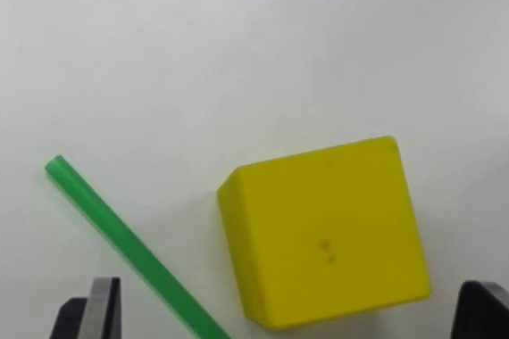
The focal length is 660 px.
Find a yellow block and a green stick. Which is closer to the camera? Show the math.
Yellow block: pixel (332, 235), depth ≈ 19.4 cm
Green stick: pixel (182, 302), depth ≈ 24.1 cm
Comparison: 19.4 < 24.1
Answer: yellow block
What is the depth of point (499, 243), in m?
0.25
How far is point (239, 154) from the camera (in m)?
0.24
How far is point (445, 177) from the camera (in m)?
0.25
